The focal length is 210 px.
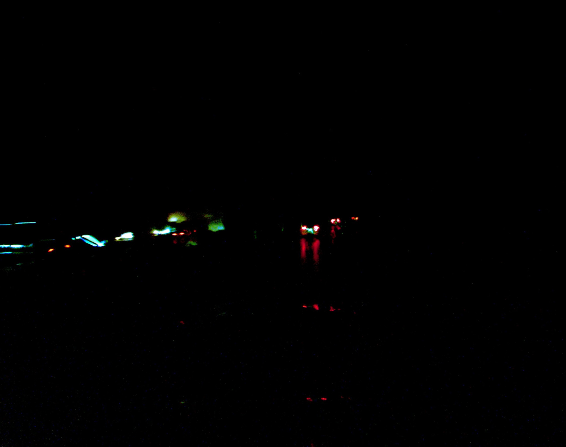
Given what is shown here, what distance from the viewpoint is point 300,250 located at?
11426 mm

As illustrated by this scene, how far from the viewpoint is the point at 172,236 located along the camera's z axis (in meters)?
37.6

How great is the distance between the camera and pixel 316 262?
8204 mm

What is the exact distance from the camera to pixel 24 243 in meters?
25.5

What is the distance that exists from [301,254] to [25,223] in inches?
1442

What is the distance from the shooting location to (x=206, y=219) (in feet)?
34.4

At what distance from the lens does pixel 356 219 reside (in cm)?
5987

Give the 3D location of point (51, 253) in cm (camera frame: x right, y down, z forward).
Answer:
(-1569, 202, 1410)

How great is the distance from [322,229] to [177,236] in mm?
29292

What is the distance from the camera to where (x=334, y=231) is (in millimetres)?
44041

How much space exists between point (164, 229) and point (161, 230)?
0.17m

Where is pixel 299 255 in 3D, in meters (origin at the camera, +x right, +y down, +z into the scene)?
(0.55, 1.52, 9.71)

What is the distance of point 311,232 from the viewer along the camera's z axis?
19.5 meters

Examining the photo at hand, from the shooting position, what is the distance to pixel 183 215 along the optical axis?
10209mm

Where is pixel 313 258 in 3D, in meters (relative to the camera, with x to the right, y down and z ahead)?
(1.10, 1.50, 8.80)
